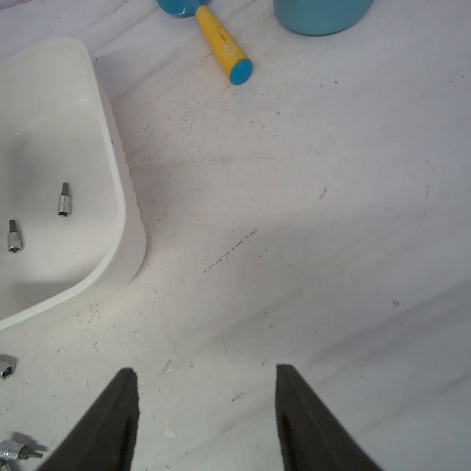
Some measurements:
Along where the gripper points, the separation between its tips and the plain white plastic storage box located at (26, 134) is 0.260 m.
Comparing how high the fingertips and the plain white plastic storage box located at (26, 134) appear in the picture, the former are lower.
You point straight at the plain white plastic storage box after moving 0.212 m to the left and 0.042 m up.
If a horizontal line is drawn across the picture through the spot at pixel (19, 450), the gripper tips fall above it.
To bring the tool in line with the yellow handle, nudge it right.
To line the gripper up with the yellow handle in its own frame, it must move 0.115 m up.
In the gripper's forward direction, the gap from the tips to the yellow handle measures 0.241 m.
